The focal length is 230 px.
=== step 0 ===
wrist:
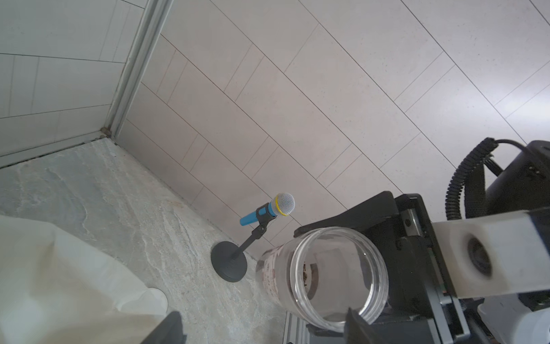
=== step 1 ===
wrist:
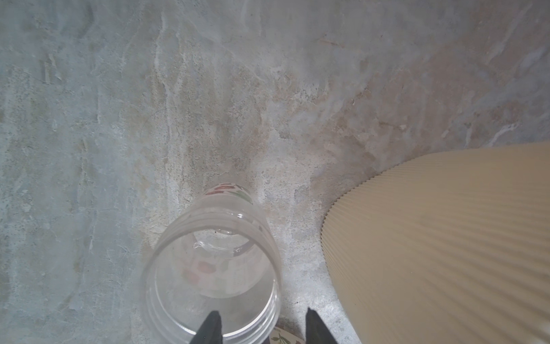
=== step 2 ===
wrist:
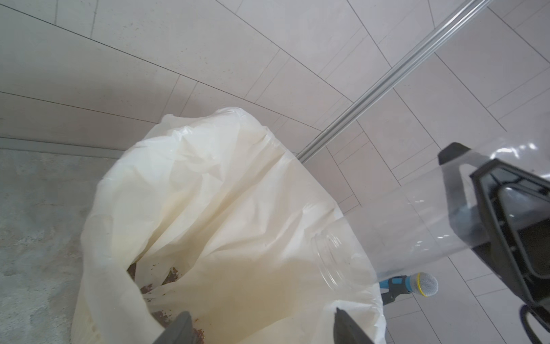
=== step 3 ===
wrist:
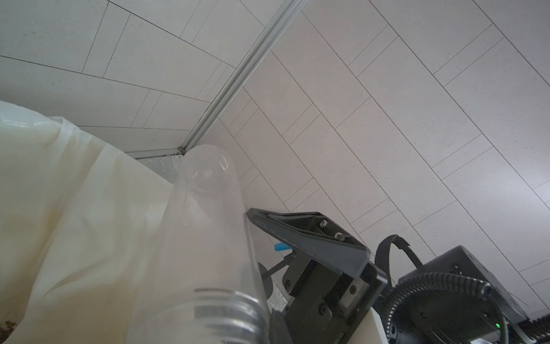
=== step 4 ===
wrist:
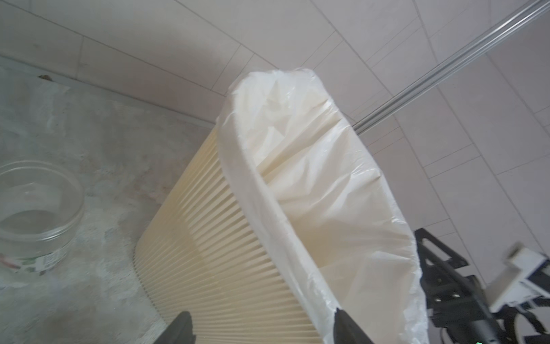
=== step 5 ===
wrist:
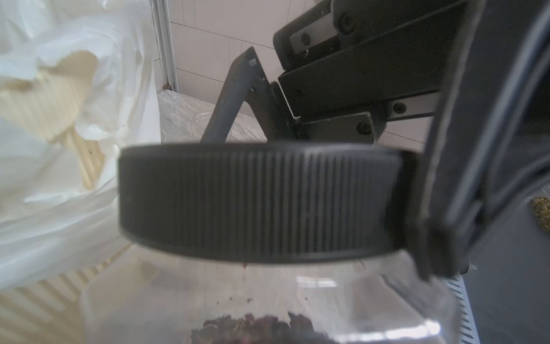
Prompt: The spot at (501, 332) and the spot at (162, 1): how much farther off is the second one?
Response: 0.328 meters.

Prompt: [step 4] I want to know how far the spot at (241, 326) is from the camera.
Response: 0.208 meters.

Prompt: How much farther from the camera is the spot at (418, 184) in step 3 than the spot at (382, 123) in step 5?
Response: 0.491 meters.

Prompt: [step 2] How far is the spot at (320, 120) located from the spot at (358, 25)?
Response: 0.301 meters.

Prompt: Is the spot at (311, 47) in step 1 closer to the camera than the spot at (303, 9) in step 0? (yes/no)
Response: Yes.

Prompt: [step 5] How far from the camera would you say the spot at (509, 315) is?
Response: 0.361 meters.

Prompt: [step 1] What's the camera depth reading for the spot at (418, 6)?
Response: 0.266 meters.

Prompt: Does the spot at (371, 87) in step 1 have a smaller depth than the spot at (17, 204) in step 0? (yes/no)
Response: Yes.

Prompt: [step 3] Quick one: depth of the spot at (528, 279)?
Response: 0.572 meters.

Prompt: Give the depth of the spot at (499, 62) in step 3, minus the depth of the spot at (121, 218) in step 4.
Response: 0.203 meters.

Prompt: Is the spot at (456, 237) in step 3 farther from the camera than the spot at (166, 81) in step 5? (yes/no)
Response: No.

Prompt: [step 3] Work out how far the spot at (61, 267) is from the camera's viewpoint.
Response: 0.234 meters.

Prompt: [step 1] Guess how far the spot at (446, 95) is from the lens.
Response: 0.280 meters.

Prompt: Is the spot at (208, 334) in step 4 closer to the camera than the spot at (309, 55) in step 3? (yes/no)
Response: Yes.

